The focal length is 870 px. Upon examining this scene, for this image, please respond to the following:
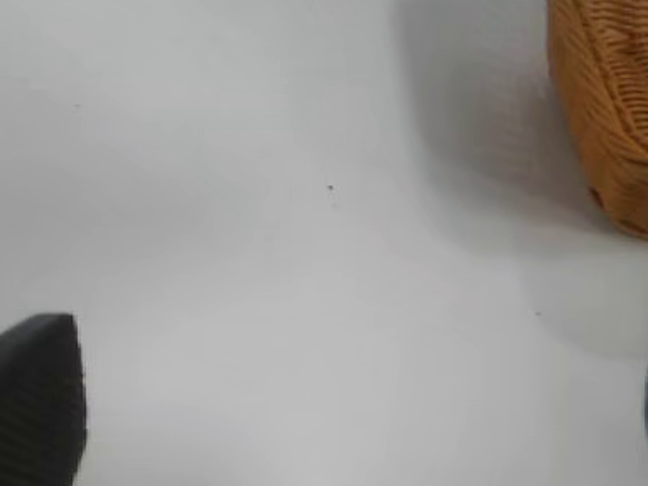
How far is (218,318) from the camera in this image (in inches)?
15.66

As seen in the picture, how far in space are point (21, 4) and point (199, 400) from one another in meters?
0.283

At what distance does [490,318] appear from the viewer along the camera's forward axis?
1.320 ft

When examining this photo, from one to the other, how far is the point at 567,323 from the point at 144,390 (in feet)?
0.627

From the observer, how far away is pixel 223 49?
0.505 meters

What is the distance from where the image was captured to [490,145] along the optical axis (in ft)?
1.533

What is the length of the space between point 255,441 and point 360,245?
110 millimetres

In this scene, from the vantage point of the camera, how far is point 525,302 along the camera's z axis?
0.408m

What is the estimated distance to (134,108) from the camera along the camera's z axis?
0.473 meters

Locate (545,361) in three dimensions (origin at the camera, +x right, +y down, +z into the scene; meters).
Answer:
(0.099, 0.053, 0.389)

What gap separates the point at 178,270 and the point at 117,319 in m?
0.036

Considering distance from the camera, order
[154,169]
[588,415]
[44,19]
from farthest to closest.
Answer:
1. [44,19]
2. [154,169]
3. [588,415]

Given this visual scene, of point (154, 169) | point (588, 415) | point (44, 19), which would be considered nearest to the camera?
point (588, 415)

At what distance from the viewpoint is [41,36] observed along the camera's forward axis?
50.4cm

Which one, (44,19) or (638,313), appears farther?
(44,19)

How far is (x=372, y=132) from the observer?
0.470 m

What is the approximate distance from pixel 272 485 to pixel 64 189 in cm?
18.4

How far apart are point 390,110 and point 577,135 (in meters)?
0.107

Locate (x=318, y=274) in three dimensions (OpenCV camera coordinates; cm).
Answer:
(-0.3, 1.5, 41.4)

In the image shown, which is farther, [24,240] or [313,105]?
[313,105]

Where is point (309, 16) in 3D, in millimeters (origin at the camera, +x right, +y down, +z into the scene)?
(-9, -138, 526)

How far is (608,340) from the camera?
397 millimetres

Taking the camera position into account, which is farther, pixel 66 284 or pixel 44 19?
pixel 44 19
